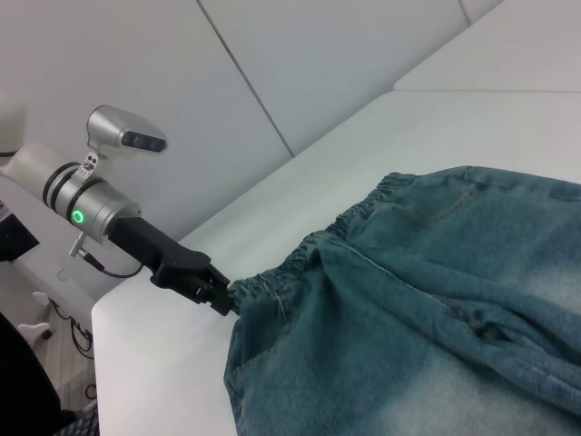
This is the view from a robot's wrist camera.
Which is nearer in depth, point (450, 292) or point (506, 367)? Point (506, 367).
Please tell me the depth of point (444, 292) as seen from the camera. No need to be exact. 37 cm.
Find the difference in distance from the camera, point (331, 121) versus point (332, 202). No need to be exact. 24 cm.
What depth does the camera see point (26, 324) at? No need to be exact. 320 cm.
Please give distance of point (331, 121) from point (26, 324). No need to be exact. 290 cm.
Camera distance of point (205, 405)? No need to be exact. 48 cm.
